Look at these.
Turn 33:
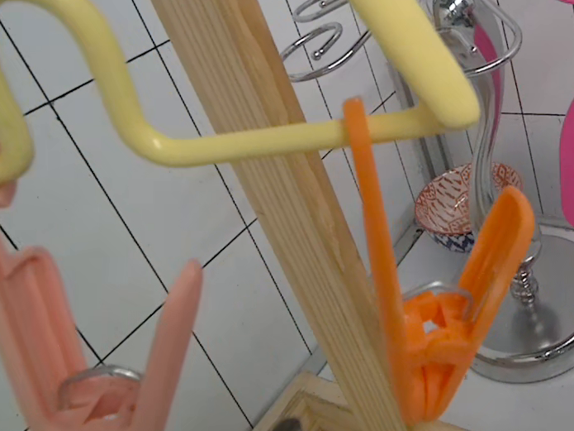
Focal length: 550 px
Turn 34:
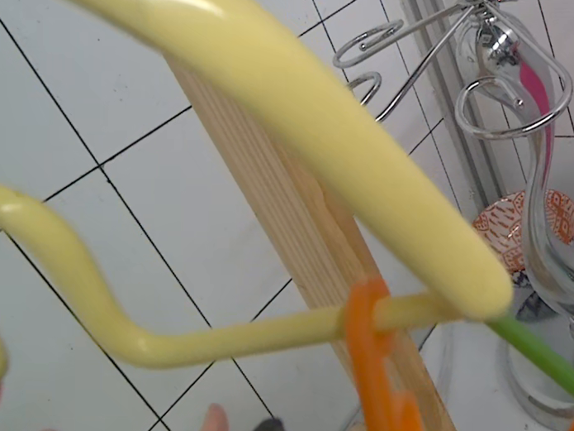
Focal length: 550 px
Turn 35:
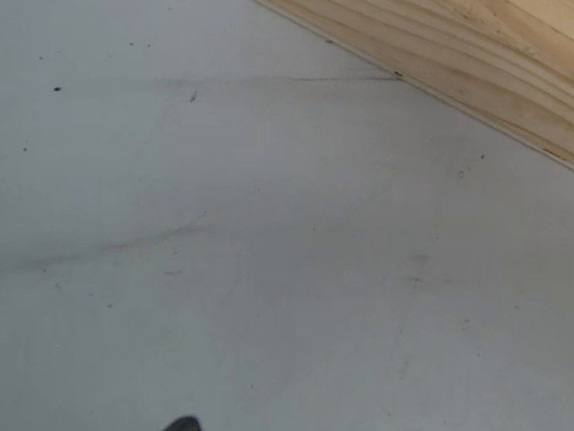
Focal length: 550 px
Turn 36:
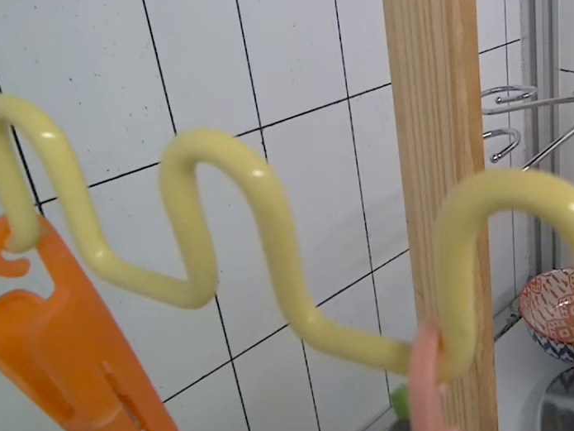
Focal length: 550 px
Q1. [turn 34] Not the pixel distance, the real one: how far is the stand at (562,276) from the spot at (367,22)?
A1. 28.5 cm.

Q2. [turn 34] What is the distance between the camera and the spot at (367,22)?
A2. 51.9 cm.

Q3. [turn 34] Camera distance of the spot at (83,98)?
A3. 39.6 cm.

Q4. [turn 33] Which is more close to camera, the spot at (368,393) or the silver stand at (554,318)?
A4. The spot at (368,393).

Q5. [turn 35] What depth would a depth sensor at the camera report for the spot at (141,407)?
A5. 18.2 cm.

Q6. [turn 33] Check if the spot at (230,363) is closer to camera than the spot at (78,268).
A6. Nope.

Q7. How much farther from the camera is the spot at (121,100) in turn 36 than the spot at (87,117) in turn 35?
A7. 18.7 cm.

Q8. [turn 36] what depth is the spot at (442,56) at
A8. 22.4 cm.

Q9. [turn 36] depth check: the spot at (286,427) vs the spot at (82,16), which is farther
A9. The spot at (286,427).

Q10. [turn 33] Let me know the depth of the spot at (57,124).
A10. 41.7 cm.

